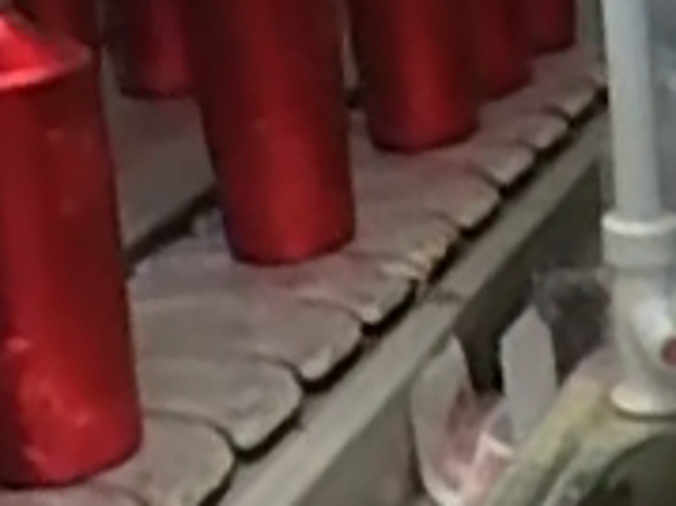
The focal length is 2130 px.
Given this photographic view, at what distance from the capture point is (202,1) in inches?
43.38

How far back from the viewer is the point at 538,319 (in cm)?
102.6

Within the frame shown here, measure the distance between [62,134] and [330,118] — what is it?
1.005ft

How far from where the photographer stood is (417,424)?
3.228 feet

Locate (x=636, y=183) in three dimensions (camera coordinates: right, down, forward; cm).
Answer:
(13.1, -3.1, 92.5)

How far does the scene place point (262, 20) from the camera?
1.104 metres

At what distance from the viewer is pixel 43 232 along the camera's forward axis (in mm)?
899

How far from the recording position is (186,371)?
1.035 m

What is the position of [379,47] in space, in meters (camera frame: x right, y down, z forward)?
(0.027, -0.131, 1.355)

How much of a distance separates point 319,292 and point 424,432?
0.148 meters

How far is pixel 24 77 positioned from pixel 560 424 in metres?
0.293

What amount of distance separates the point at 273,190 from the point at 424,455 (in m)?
0.236

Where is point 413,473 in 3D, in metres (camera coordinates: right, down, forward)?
(0.034, 0.101, 0.971)

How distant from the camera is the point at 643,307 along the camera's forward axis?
94.5 cm

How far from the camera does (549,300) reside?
1.030m

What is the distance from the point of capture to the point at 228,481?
878mm

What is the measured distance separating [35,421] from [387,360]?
6.94 inches

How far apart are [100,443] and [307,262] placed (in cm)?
28.8
